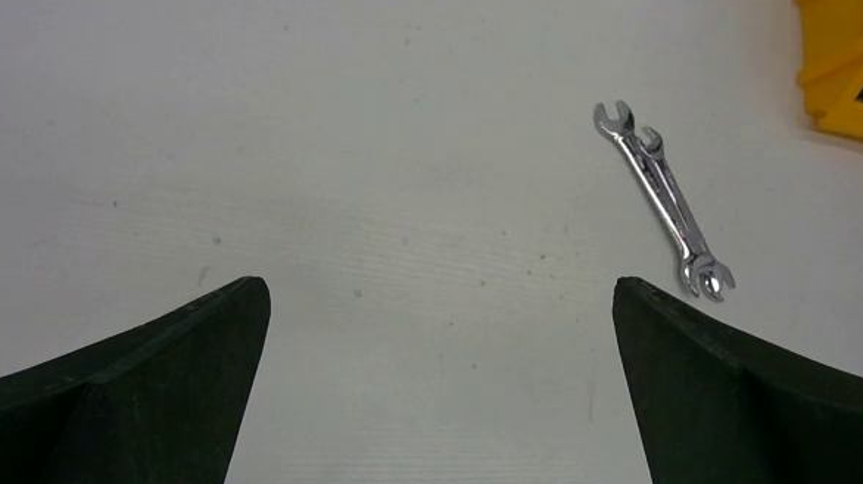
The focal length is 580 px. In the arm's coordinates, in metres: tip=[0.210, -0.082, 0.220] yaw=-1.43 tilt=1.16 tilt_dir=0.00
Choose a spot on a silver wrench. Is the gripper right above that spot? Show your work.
Silver wrench: pixel (701, 271)
Where the gripper would land: (341, 338)
Gap right in the image ≈ 0.275 m
Gap up in the image ≈ 0.055 m
Image right, in the arm's axes = (cos(yaw), sin(yaw)) = (cos(-1.43), sin(-1.43)) = (0.140, -0.990)
Image up, in the arm's axes = (-sin(yaw), cos(yaw)) = (0.990, 0.140)
Move = gap right × image right + gap up × image up = 0.275 × (0.140, -0.990) + 0.055 × (0.990, 0.140) = (0.093, -0.265) m
Target = tip + move = (0.210, -0.082) + (0.093, -0.265) = (0.303, -0.347) m
Distance to move = √(0.093² + (-0.265)²) = 0.281 m
Lined up (within 0.02 m)? 0.281 ≥ 0.02, so no
